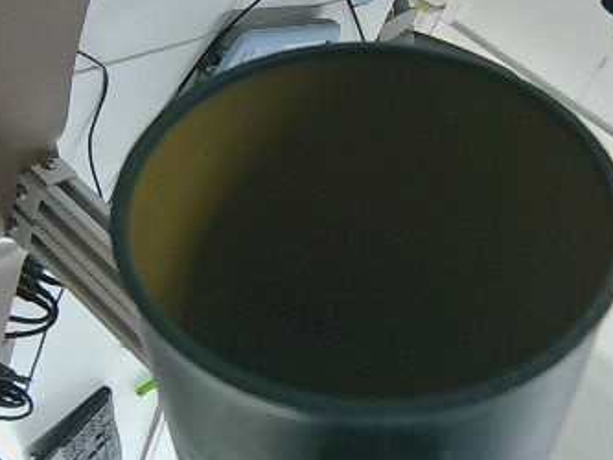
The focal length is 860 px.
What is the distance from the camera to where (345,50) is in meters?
0.157

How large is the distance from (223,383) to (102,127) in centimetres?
73.3

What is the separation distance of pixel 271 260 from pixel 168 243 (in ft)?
0.094

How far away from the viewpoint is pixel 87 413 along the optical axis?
123.9 cm

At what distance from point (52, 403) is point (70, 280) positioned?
0.622 meters

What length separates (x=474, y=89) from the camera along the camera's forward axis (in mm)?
155

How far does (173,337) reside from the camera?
11.8 centimetres

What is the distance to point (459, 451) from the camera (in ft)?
0.379

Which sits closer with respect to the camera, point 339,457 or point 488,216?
point 339,457

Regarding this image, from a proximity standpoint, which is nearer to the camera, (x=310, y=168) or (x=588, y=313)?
(x=588, y=313)

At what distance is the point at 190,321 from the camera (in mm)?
175

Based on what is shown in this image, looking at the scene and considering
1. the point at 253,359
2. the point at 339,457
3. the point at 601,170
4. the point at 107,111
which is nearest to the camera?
the point at 339,457

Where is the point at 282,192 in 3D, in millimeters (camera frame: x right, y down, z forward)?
(-5, -8, 174)

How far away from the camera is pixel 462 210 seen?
169mm

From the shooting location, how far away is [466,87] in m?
0.155

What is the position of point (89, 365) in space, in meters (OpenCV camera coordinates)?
(-0.288, 0.179, 1.153)

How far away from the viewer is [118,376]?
126.7cm

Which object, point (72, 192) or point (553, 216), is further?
point (72, 192)

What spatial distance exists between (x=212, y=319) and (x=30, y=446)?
109.5cm

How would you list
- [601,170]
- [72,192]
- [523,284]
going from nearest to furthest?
[601,170] < [523,284] < [72,192]

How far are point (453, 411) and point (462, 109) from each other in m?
0.068

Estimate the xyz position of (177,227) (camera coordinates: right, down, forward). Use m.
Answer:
(-0.024, -0.001, 0.162)

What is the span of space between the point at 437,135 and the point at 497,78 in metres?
0.018
